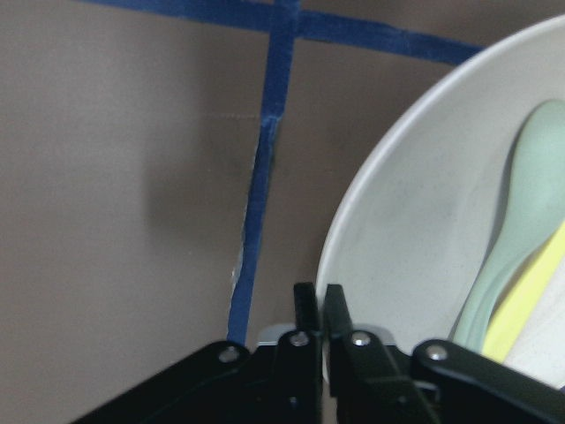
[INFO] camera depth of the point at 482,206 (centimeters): 17.9
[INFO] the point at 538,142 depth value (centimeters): 16.6
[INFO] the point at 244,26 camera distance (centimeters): 15.8
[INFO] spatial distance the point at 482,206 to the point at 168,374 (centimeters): 14.4
